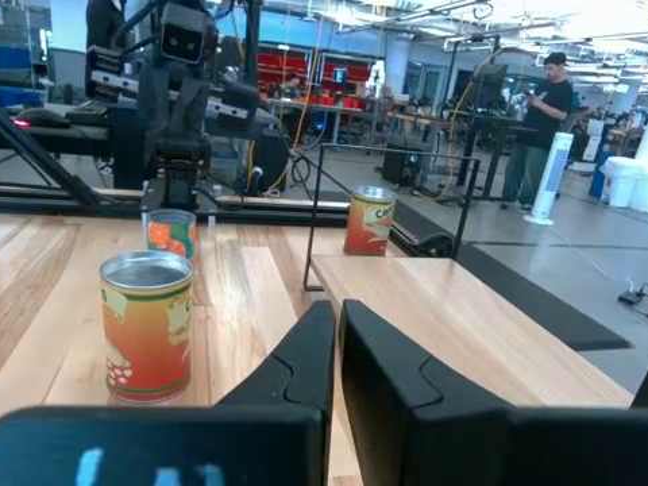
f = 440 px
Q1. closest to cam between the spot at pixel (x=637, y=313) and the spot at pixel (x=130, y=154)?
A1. From the camera's viewpoint, the closer of the spot at pixel (x=637, y=313) and the spot at pixel (x=130, y=154) is the spot at pixel (x=130, y=154).

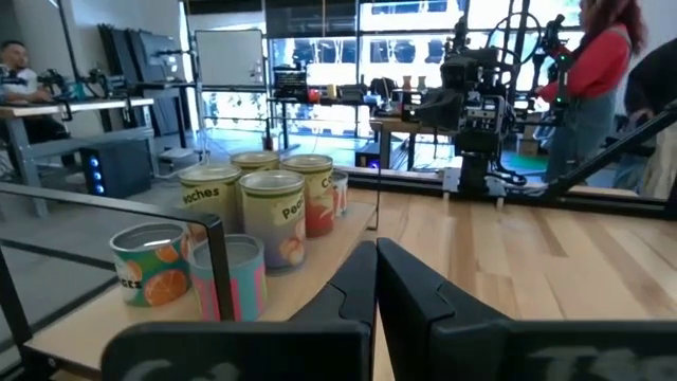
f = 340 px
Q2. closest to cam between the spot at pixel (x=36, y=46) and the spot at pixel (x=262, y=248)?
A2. From the camera's viewpoint, the closer of the spot at pixel (x=36, y=46) and the spot at pixel (x=262, y=248) is the spot at pixel (x=262, y=248).

